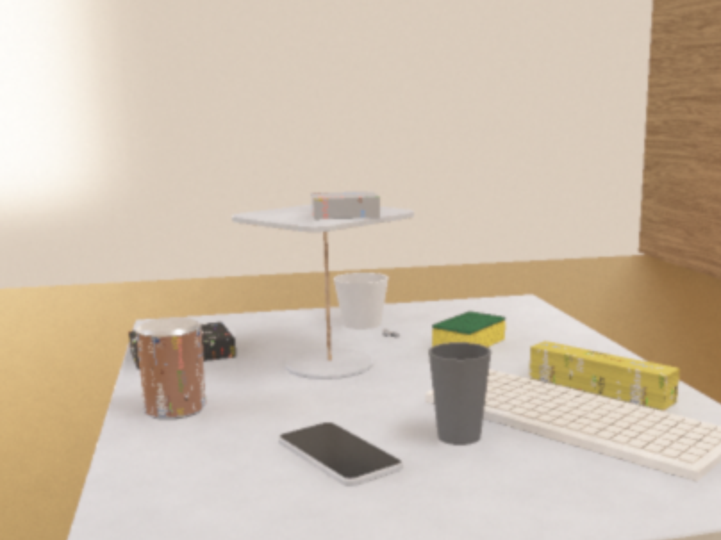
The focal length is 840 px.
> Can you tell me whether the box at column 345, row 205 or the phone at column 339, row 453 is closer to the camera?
The phone.
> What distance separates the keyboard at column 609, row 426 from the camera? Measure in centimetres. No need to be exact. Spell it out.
Ninety-one centimetres.
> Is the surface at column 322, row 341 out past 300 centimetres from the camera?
No.
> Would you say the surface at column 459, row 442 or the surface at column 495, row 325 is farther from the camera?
The surface at column 495, row 325.
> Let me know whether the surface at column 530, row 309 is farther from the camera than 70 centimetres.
Yes.
